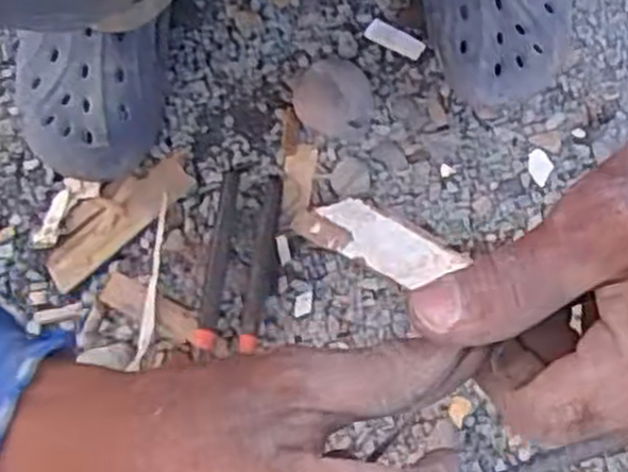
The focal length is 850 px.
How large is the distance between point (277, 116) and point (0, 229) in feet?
0.74

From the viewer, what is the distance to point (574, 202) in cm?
22.5

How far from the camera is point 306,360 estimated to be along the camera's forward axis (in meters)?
0.25

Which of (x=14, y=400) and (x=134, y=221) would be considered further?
(x=134, y=221)

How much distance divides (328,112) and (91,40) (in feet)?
0.58

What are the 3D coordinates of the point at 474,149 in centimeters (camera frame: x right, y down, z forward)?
(12.2, -6.6, 63.5)

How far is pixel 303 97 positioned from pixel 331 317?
0.538ft

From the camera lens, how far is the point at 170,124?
66.3 cm

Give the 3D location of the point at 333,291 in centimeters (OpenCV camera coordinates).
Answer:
(1.5, 4.1, 63.3)

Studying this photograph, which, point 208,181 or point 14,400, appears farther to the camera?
point 208,181

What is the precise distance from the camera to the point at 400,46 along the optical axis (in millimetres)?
653

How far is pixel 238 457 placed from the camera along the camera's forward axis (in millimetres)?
214

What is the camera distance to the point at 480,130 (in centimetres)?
63.7

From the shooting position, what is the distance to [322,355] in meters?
0.25

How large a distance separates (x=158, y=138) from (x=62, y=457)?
429mm

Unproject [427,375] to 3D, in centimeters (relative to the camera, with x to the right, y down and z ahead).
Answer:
(3.2, 3.9, 24.1)

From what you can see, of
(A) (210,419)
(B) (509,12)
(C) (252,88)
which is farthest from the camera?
(C) (252,88)

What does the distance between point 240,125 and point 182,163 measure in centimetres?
5.3

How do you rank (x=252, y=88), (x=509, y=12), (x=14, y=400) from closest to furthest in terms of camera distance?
(x=14, y=400)
(x=509, y=12)
(x=252, y=88)

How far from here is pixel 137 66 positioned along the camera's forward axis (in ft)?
2.01

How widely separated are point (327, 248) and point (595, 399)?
412 mm

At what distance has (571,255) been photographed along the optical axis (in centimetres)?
22.4

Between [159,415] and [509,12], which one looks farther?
[509,12]
